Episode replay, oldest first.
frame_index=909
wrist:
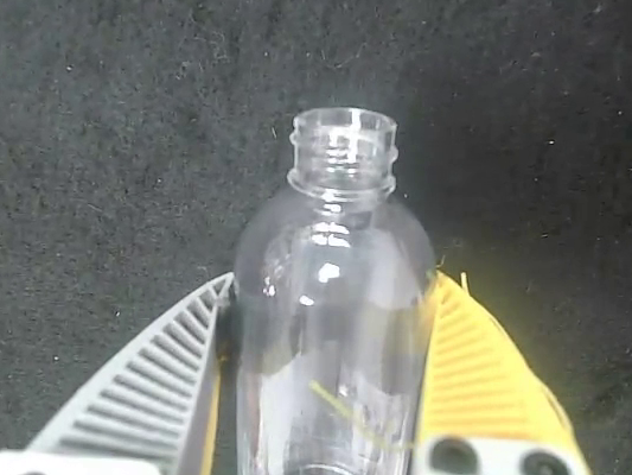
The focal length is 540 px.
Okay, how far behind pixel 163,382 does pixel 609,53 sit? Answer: About 5.3 cm
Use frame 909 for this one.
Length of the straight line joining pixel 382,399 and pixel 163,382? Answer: About 4.2 cm
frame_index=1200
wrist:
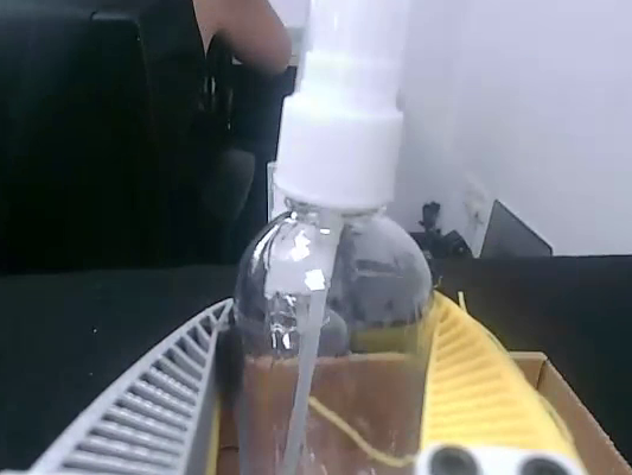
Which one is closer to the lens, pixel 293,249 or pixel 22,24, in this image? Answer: Pixel 293,249
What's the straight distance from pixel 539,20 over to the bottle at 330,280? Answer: About 130.3 cm
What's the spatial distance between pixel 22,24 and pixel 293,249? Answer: About 49.2 cm
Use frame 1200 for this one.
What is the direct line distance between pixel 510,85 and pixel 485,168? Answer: About 23.6 cm
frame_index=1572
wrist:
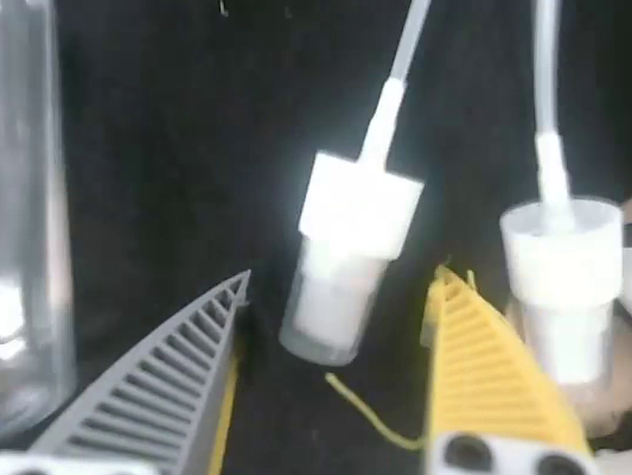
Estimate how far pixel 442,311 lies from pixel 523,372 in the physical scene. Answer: About 2.5 cm
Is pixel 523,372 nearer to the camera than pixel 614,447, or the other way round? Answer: Pixel 523,372
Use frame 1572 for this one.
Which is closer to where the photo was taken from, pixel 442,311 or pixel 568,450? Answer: Pixel 568,450
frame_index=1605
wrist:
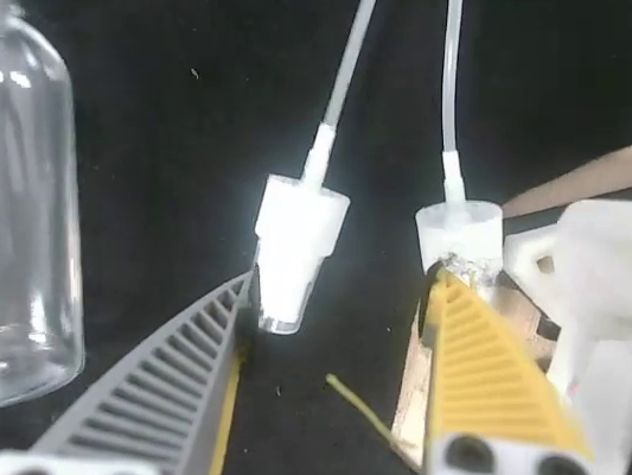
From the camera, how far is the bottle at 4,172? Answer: About 16.8 cm
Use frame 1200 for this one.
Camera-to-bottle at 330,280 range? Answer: About 10.1 cm
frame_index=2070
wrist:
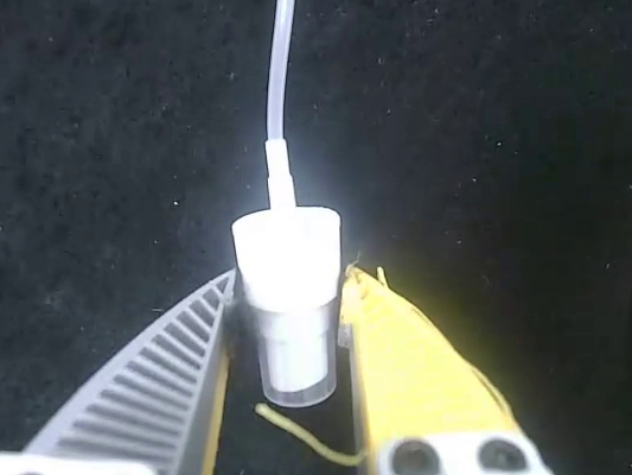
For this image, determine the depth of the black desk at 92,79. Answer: About 14.2 cm
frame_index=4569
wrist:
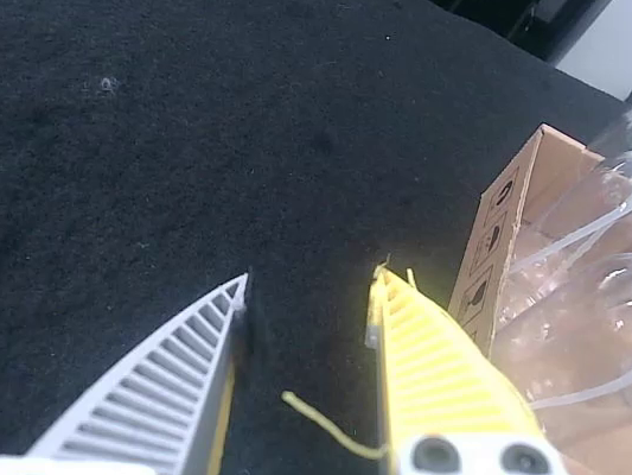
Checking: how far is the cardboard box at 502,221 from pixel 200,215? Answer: About 12.1 cm
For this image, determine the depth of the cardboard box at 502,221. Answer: About 21.7 cm
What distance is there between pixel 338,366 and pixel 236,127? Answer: About 12.0 cm
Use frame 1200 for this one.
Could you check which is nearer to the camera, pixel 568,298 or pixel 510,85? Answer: Pixel 568,298
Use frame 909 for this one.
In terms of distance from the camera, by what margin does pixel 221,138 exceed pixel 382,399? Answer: About 5.6 cm
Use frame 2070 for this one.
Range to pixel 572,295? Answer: About 16.2 cm
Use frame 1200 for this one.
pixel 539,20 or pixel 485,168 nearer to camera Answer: Pixel 539,20
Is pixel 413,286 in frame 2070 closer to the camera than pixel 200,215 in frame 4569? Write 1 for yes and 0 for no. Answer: 1
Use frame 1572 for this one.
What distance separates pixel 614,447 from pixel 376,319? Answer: About 6.9 cm
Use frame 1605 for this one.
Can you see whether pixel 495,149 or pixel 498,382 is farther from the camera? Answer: Pixel 495,149
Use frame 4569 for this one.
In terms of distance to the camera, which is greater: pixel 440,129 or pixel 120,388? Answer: Pixel 440,129
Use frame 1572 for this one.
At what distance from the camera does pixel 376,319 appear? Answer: About 13.6 cm
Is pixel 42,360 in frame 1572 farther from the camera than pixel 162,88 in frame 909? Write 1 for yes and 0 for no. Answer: 0
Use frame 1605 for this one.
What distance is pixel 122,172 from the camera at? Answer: About 17.4 cm
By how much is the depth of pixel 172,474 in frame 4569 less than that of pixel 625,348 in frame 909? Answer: 10.2 cm
